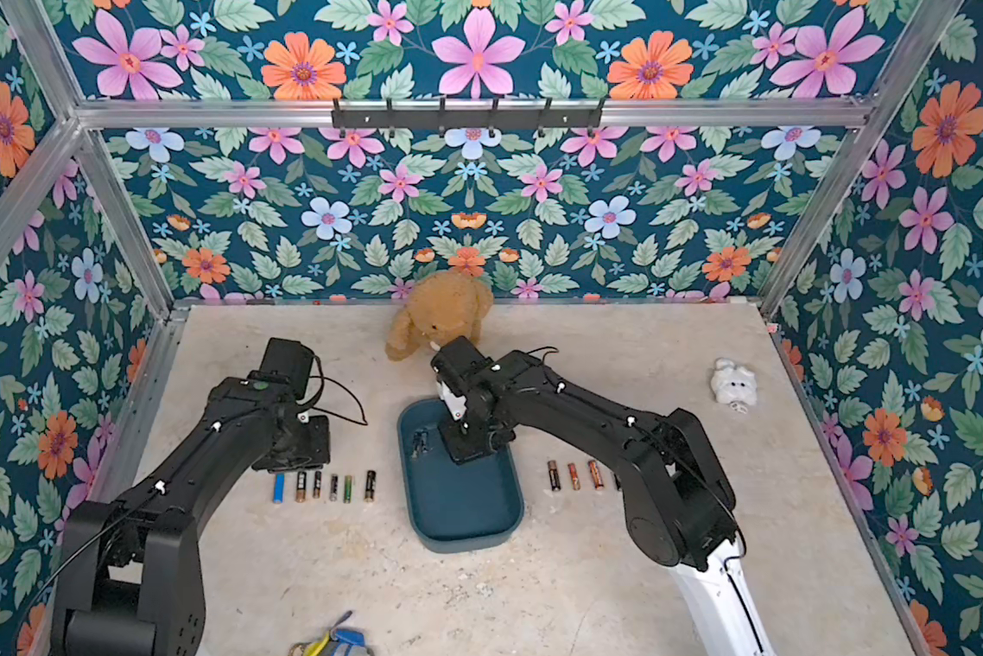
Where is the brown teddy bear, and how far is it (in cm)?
(438, 303), 98.2 cm
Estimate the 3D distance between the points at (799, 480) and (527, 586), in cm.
47.1
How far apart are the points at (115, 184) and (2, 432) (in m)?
0.443
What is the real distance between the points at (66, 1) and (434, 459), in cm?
81.9
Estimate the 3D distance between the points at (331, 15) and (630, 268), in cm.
68.8
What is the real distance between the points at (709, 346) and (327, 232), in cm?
73.6
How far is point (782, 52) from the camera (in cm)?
89.7
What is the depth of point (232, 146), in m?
1.009
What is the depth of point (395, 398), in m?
1.091
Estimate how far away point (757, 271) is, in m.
1.219
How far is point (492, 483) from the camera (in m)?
0.979
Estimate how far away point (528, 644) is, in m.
0.840
